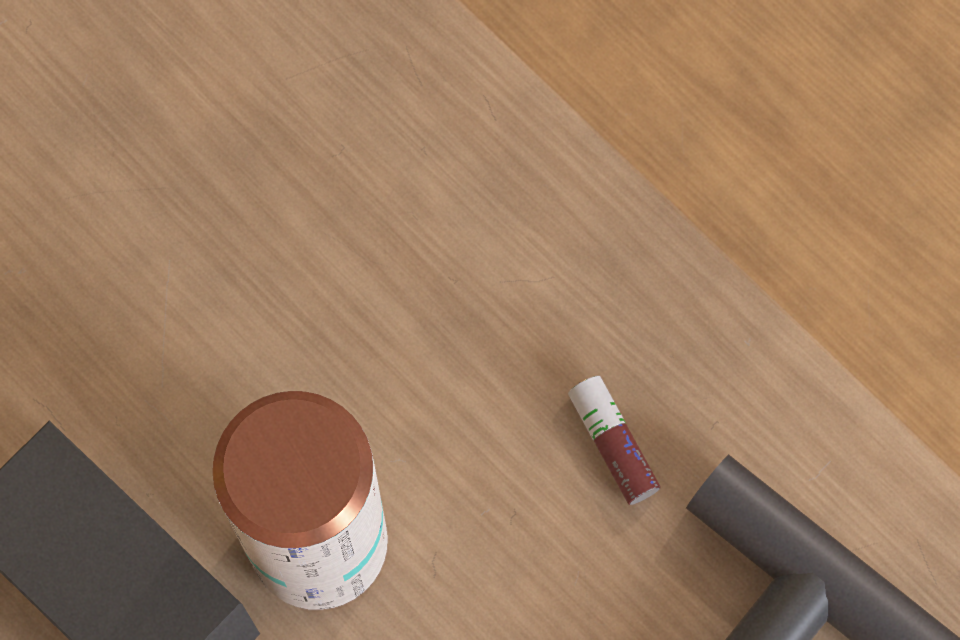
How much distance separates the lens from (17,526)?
0.795 m

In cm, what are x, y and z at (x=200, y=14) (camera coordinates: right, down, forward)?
(-11.5, -12.6, 92.8)

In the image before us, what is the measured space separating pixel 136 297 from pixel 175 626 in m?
0.162

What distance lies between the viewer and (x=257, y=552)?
76.2 cm

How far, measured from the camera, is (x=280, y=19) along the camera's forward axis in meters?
0.928

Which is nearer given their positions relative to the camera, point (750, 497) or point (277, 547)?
point (277, 547)

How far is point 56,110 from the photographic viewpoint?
3.006 feet

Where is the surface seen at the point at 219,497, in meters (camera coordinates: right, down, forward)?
(-0.085, 0.058, 0.737)

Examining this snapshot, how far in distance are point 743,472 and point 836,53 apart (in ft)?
3.630

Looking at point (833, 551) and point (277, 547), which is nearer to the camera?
point (277, 547)

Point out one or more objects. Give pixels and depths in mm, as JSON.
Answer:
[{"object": "battery", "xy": [614, 440], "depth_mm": 863}]

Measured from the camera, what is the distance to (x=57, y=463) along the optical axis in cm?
80.2

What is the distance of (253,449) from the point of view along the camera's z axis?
2.423 ft

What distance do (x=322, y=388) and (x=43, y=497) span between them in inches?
5.16

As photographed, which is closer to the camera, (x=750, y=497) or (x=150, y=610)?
(x=150, y=610)

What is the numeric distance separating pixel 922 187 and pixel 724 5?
0.229 meters

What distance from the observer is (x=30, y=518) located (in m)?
0.796

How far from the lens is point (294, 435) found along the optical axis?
2.428 feet
